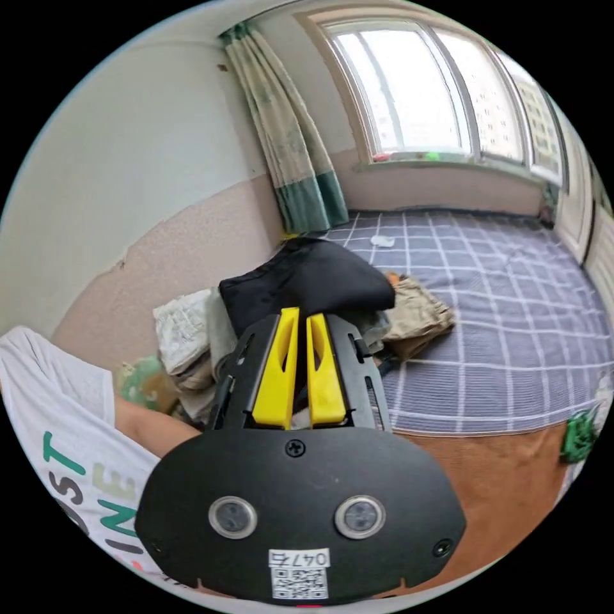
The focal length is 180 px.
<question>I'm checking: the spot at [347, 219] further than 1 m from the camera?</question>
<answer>yes</answer>
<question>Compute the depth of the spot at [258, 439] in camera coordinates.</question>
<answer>0.05 m</answer>
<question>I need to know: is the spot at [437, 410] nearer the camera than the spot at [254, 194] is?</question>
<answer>yes</answer>
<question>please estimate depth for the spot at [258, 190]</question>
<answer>1.50 m</answer>
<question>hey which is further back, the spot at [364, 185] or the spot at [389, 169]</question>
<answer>the spot at [364, 185]</answer>
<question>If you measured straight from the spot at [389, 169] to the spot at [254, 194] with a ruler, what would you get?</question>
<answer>1.33 m</answer>
